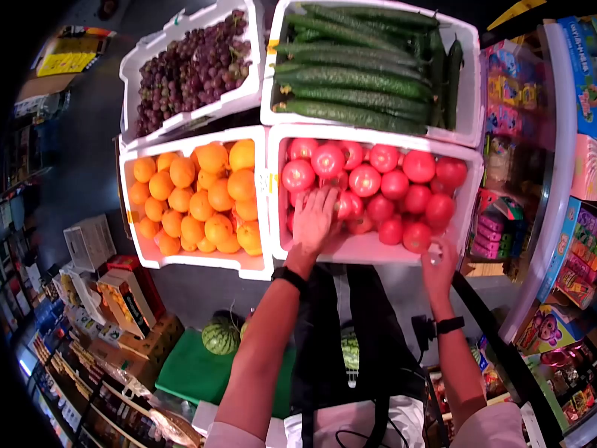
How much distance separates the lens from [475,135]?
37.2 cm

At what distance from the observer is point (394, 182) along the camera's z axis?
0.479m

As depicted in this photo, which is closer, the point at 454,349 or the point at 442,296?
the point at 454,349

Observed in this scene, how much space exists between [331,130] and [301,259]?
249 millimetres

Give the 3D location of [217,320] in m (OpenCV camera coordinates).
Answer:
(-0.508, 0.560, 1.235)

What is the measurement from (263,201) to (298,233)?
0.391 feet

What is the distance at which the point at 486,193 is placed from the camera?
39.2cm

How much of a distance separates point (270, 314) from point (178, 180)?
421 mm

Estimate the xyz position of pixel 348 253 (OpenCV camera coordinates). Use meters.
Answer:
(0.115, 0.069, 0.522)

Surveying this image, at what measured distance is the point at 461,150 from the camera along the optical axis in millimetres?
375

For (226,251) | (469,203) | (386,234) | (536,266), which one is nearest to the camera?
(536,266)

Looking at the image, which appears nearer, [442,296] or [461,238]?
[442,296]

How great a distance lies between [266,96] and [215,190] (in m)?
0.247

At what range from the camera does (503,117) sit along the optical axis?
31.4 centimetres

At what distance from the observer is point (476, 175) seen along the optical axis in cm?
38.2

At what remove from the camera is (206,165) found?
506 mm

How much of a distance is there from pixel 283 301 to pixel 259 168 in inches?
10.84

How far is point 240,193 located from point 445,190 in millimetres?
476

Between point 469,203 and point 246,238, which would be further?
point 246,238

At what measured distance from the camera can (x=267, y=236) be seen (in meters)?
0.526

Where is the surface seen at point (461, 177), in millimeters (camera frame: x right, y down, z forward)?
(354, -110, 409)

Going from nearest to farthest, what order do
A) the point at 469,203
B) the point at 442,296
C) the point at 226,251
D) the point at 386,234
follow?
the point at 442,296 → the point at 469,203 → the point at 386,234 → the point at 226,251

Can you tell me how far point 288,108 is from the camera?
0.414 metres
